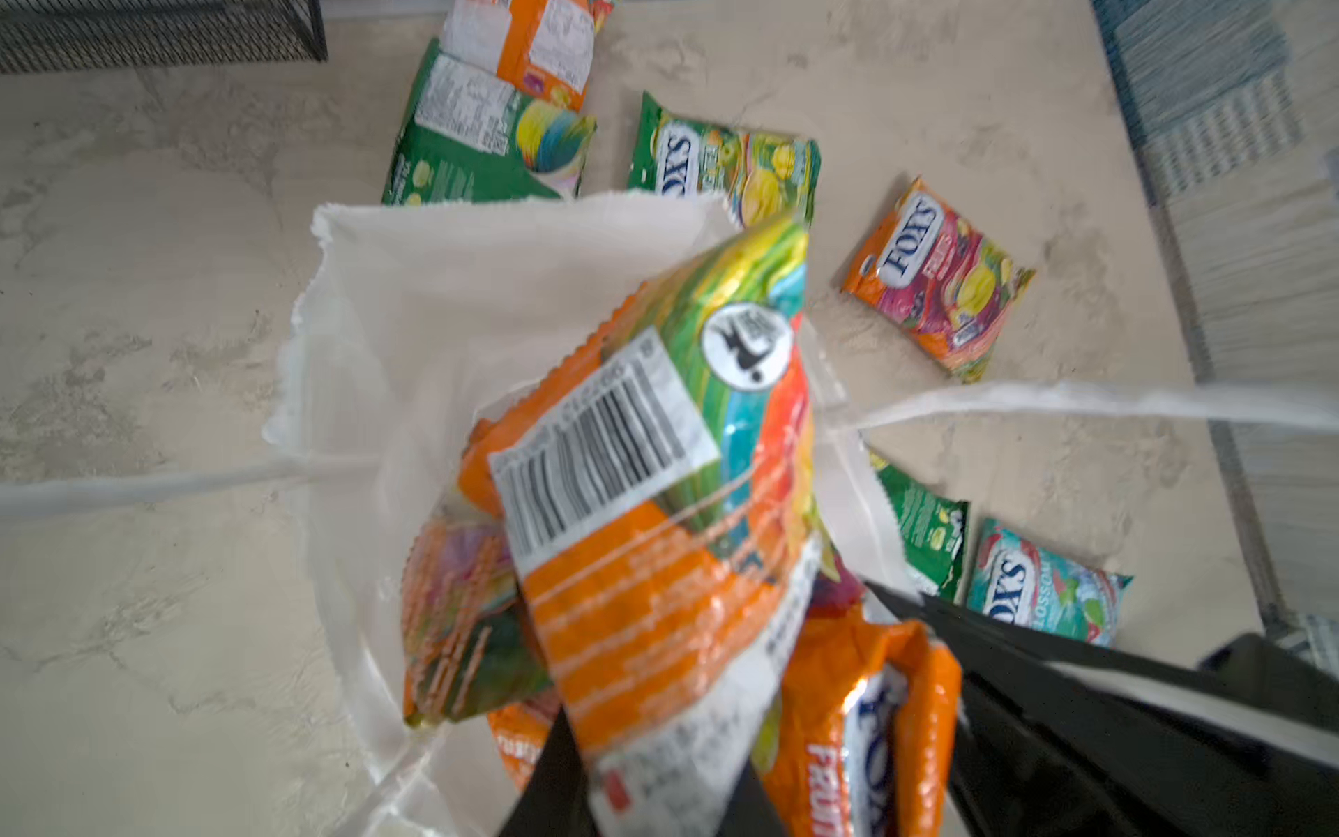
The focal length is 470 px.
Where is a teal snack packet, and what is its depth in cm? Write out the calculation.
Position in the image: (485, 144)
Opposite edges: (403, 120), (582, 170)
Size in the image = √((582 - 403)² + (170 - 120)²) = 186 px
True size ≈ 14.1 cm
Distance = focal length × true size / size in the image = 470 × 14.1 / 186 = 35.6 cm
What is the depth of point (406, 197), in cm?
36.9
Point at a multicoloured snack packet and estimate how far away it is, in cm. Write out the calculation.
Position in the image: (941, 280)
Opposite edges: (877, 229), (1001, 327)
Size in the image = √((1001 - 877)² + (327 - 229)²) = 158 px
True size ≈ 14.3 cm
Distance = focal length × true size / size in the image = 470 × 14.3 / 158 = 42.5 cm
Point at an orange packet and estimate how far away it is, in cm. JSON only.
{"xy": [853, 751], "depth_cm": 8.0}
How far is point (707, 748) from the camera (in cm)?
5.7
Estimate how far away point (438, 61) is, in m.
0.368
